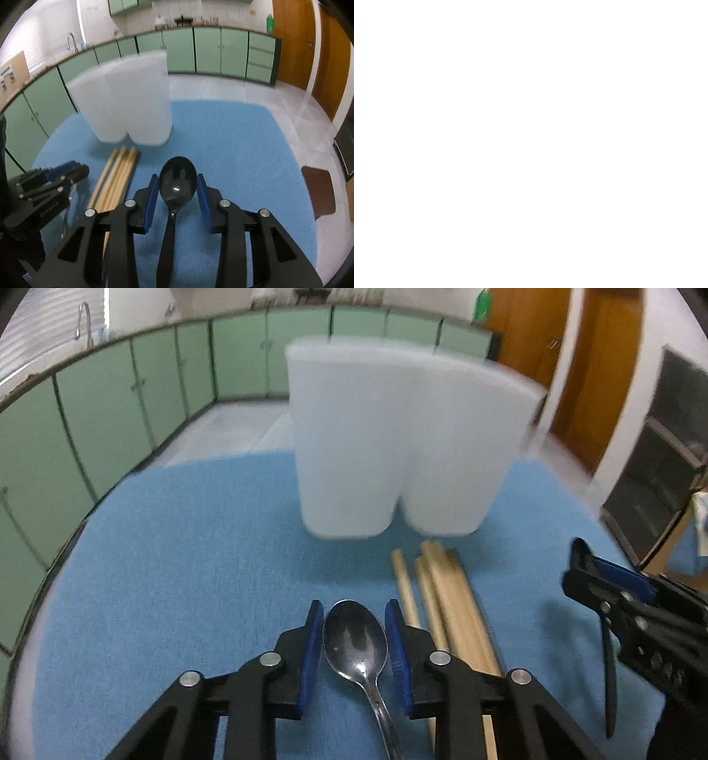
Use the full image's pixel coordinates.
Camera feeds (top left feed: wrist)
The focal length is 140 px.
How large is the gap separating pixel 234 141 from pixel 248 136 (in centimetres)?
2.9

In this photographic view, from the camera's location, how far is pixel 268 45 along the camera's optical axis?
107.8cm

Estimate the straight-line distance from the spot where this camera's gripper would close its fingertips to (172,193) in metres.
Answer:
0.019

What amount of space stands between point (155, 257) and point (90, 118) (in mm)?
209

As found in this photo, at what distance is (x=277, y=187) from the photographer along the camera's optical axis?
136 millimetres

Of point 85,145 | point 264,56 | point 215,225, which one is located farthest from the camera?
point 264,56

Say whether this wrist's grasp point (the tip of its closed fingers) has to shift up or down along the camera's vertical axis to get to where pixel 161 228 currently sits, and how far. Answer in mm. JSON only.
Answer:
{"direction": "down", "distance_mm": 52}

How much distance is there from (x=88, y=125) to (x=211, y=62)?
6.086ft

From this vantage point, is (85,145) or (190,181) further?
(85,145)

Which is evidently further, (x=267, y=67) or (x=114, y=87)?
(x=267, y=67)

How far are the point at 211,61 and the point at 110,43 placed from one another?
1390 mm

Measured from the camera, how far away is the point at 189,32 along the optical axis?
135.4 cm

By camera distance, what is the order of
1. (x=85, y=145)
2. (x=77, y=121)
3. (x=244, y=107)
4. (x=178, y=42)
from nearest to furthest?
1. (x=85, y=145)
2. (x=244, y=107)
3. (x=77, y=121)
4. (x=178, y=42)

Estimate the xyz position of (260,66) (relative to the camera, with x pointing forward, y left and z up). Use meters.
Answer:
(1.351, -1.117, 1.045)

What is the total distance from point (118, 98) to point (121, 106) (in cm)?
1.1

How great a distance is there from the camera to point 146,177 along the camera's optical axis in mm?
170

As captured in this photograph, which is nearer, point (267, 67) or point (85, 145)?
point (85, 145)

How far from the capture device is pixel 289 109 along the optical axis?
3.647ft

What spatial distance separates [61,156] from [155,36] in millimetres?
2080

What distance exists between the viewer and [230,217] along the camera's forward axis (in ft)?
0.215

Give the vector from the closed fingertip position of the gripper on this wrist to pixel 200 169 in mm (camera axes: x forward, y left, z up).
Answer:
(41, -29, 5)

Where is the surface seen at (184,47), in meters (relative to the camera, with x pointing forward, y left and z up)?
(1.543, -0.103, 1.367)

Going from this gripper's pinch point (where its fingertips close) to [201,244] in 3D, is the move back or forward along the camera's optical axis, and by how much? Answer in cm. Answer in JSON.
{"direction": "back", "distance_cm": 2.0}

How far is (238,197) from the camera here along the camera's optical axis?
13.9cm

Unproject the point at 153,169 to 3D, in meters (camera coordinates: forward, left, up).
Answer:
(0.177, 0.032, -0.033)

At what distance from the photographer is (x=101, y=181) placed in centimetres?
16.6

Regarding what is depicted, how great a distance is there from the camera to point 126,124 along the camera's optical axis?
19.0 cm
